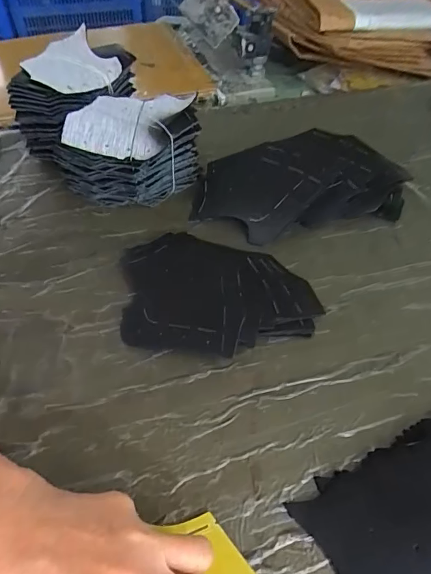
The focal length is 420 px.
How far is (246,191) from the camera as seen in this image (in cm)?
46.6

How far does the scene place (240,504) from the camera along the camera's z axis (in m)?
0.287

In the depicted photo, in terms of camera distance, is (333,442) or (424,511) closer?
(424,511)

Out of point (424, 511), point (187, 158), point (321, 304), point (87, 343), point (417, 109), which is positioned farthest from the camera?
point (417, 109)

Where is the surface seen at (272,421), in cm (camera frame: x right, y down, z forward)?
(4.5, 10.6, 32.7)

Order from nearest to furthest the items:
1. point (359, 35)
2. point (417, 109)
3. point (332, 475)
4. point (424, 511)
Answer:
point (424, 511), point (332, 475), point (417, 109), point (359, 35)

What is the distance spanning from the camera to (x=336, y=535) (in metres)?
0.275

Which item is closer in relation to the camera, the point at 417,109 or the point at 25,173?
the point at 25,173

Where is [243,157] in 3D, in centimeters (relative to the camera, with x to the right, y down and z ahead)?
(3.2, -15.2, 48.8)

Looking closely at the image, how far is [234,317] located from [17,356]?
185 millimetres

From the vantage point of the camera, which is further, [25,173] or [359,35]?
[359,35]

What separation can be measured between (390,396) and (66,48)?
20.43 inches

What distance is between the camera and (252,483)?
29.7 cm

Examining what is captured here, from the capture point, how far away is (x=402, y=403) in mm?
343

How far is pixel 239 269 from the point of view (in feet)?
1.295

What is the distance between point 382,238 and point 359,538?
0.320 m

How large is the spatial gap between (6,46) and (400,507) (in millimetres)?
1002

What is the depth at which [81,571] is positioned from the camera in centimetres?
18.8

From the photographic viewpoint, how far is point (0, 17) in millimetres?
2020

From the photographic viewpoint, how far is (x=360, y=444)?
319 millimetres

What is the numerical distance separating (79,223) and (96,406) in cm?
21.7

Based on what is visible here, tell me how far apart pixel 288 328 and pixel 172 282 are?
113mm

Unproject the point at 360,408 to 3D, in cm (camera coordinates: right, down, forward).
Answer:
(11.8, 9.9, 33.8)
